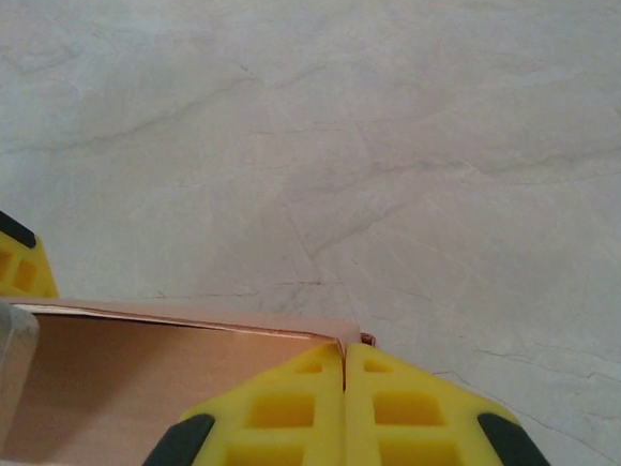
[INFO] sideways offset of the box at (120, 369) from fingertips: left 6.1 centimetres
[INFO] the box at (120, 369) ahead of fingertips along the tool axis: 1.5 centimetres
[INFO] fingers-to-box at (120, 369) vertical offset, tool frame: down 1.6 centimetres
